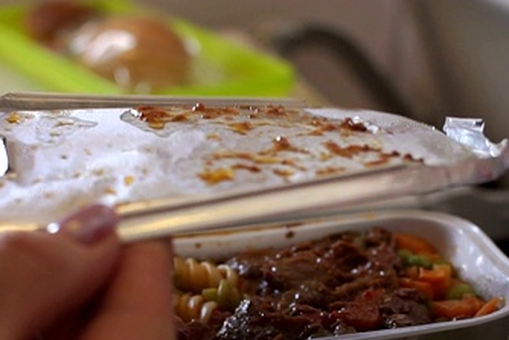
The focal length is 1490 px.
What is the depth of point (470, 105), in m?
0.786
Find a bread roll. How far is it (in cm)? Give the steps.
Location: (131, 52)
Edges: (67, 35), (189, 66)
Size in the image = √((189 − 67)² + (66 − 35)²) = 126 px
Physical size ≈ 6.0 cm
Distance from the camera = focal length × physical size ÷ size in the image = 1490 × 6.0 ÷ 126 = 71.0 cm
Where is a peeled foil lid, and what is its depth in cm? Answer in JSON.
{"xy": [168, 165], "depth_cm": 38.3}
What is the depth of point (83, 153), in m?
0.389
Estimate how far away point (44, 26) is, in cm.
77.9
